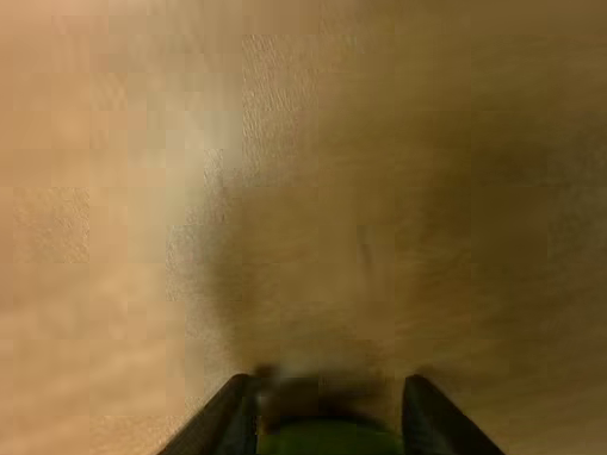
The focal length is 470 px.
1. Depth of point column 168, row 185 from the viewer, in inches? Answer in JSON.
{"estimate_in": 3.3}
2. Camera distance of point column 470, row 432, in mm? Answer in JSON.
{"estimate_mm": 69}
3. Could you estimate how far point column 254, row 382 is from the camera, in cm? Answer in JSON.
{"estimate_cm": 9.7}
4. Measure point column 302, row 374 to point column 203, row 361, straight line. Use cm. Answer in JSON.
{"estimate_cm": 2.1}
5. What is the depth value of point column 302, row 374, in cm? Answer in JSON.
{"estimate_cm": 9.7}
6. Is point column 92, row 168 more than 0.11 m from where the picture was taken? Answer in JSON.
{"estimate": false}
